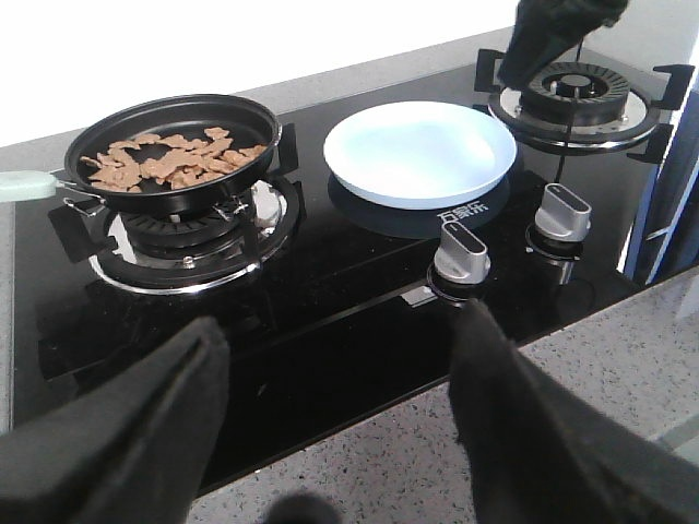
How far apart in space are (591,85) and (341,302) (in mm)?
384

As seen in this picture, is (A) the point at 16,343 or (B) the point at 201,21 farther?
(B) the point at 201,21

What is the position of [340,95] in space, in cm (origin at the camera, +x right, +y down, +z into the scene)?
(-1.3, -18.4, 69.2)

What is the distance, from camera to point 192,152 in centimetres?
44.5

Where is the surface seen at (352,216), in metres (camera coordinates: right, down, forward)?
(0.002, -0.019, 0.480)

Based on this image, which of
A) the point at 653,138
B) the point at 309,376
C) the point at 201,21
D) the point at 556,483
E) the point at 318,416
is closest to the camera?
the point at 556,483

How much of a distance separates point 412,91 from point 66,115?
42.3 cm

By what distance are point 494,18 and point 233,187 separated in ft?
2.076

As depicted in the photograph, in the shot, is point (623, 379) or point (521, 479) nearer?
point (521, 479)

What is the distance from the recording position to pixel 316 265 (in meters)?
0.432

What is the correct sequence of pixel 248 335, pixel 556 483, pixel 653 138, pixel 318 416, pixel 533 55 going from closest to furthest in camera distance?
pixel 556 483 < pixel 318 416 < pixel 248 335 < pixel 533 55 < pixel 653 138

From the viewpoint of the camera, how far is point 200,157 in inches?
17.19

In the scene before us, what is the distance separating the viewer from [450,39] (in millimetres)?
833

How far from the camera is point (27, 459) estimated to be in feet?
0.214

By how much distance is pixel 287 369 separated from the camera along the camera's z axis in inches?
13.96

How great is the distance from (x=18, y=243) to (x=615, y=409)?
0.491m

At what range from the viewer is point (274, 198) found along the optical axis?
1.619ft

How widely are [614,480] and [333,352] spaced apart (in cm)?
30.4

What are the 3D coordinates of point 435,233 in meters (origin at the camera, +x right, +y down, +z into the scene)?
(0.072, -0.004, 0.452)

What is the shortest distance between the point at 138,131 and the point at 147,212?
13.4 cm

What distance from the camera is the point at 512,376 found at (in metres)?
0.092

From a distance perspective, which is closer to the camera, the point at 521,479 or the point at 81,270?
the point at 521,479

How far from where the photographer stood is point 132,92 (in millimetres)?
665
